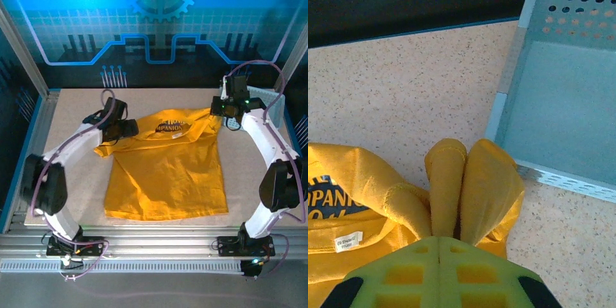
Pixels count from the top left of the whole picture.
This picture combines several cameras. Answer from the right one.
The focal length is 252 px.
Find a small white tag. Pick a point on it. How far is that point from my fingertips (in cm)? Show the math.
Where the fingertips would meet: at (439, 249), depth ≈ 9.3 cm
Small white tag: at (348, 241), depth ≈ 29.4 cm
Forward = object depth − fingertip depth = 29.4 − 9.3 = 20.1 cm
Right of the fingertips ≈ -10.4 cm
Down from the fingertips ≈ 6.5 cm
Total distance = √(forward² + right² + down²) = √(20.1² + (-10.4)² + 6.5²) = 23.5 cm
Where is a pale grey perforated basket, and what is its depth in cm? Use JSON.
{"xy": [576, 109], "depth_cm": 30.3}
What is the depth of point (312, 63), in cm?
40.8
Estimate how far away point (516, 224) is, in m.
0.283
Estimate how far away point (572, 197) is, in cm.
28.0
